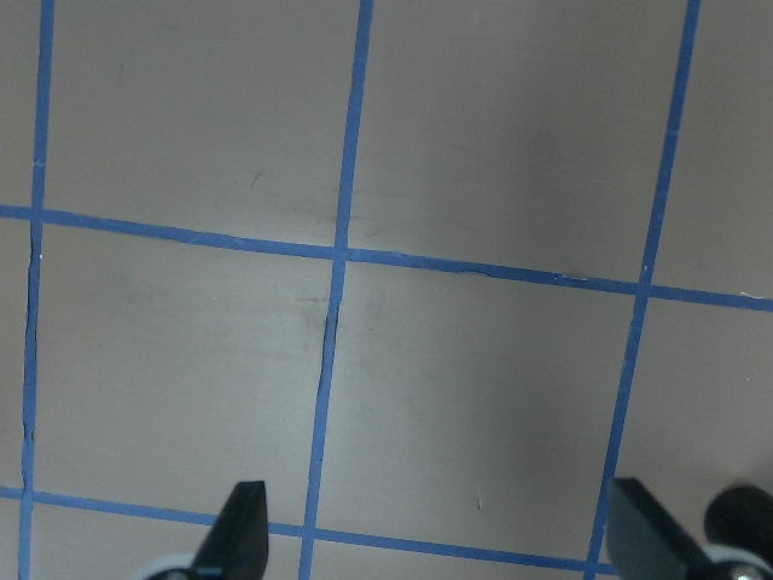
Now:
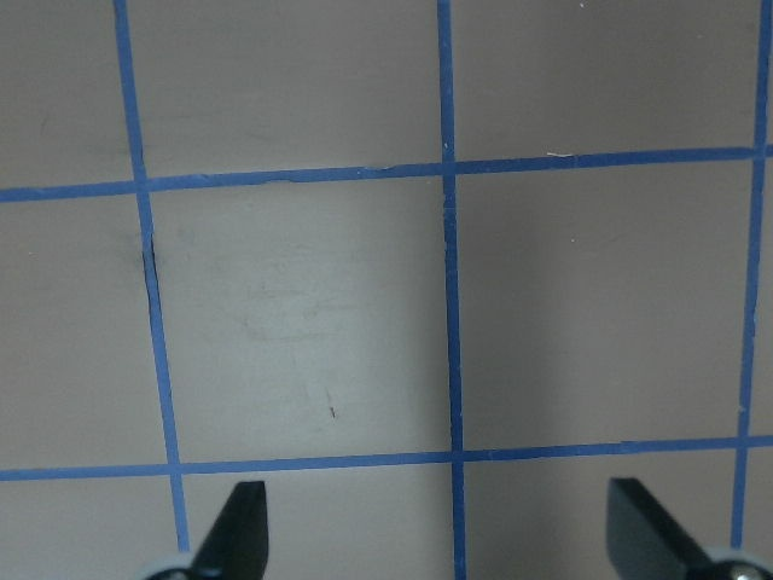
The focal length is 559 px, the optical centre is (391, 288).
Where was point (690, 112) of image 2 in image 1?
out of view
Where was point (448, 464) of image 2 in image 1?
[581, 573]
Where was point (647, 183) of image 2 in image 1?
out of view
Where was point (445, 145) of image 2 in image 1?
[644, 267]
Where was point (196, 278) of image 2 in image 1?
[373, 351]
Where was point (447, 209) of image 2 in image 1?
[633, 328]
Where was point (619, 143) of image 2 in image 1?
out of view
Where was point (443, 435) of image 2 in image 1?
[582, 544]
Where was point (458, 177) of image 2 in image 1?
[650, 299]
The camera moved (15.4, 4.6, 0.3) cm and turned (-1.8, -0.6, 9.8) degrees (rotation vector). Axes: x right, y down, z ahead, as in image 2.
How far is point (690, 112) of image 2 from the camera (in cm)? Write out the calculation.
Match in image 1: out of view, so can't triangulate
Depth by eye ≈ 42.7 cm
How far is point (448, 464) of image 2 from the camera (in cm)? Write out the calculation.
Match in image 1: (581, 573)
Lens distortion: small
Without the rotation = (581, 573) rotated by (1.8, 0.6, -9.8) degrees = (629, 516)
Disparity in x = 629 − 448 = 181 px
Pixels from centre = 629 − 391 = 238 px
Depth = (focal length × move right − pixels from centre × move ahead) / disparity = (559 × 15.4 − 238 × 0.3) / 181 = (8608.6 − 71.4) / 181 = 8537.2 / 181 = 47.2 cm
